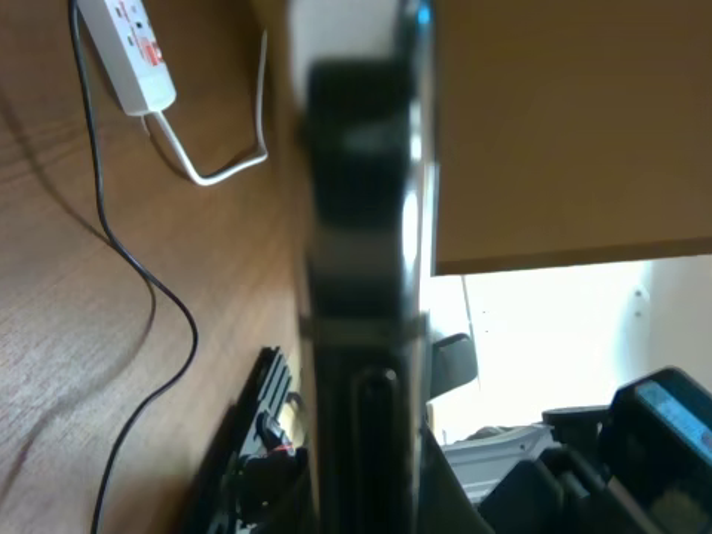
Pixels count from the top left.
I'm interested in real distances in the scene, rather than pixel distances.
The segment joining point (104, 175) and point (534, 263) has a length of 0.71 meters.
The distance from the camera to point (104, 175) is 0.41 meters.
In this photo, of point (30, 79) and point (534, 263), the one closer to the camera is point (30, 79).
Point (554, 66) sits 0.72 meters from the camera.
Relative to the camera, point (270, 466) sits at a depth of 0.48 meters.
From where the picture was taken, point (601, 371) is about 2.80 meters away.
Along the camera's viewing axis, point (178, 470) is 0.45 meters out.
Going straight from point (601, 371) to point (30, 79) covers 3.08 meters.
